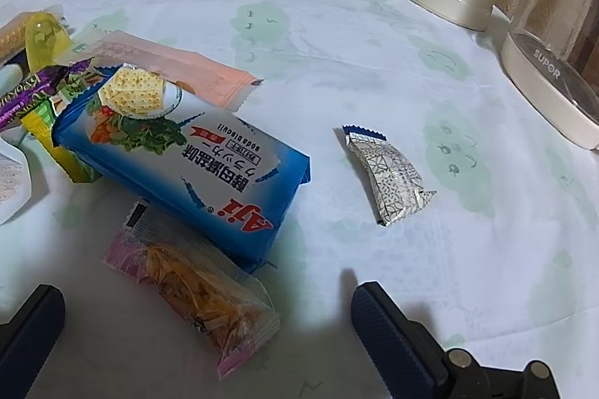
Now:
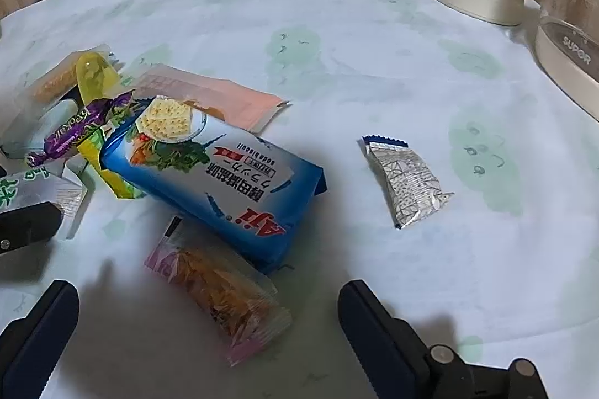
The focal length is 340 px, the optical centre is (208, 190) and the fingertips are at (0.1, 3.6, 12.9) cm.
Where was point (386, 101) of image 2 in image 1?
[360, 90]
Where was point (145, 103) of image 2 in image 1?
[108, 72]
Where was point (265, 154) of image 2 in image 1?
[249, 138]
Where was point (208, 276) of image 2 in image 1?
[188, 278]
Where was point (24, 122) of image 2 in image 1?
out of view
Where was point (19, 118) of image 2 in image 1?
out of view
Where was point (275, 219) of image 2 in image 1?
[261, 213]
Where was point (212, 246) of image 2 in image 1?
[189, 241]
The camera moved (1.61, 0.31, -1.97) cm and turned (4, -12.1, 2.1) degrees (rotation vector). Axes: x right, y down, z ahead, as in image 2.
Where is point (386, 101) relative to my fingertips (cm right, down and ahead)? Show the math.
Match in image 1: (360, 90)
Lens distortion: too large to triangulate
Depth: about 17.9 cm
Right of the camera: about 10.7 cm
Down from the camera: about -5.3 cm
From the fingertips = (right, down, depth) - fingertips = (10.7, -5.3, 17.9) - (0.1, 3.6, 12.9) = (10.6, -8.9, 5.0) cm
Would closing now pinch that exact spot? no
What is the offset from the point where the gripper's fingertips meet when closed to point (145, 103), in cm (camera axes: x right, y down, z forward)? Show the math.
Match in image 1: (108, 72)
Lens distortion: too large to triangulate
Depth: about 15.5 cm
Right of the camera: about -3.0 cm
Down from the camera: about -4.1 cm
From the fingertips = (right, down, depth) - fingertips = (-3.0, -4.1, 15.5) - (0.1, 3.6, 12.9) = (-3.1, -7.7, 2.6) cm
Would closing now pinch that exact spot? no
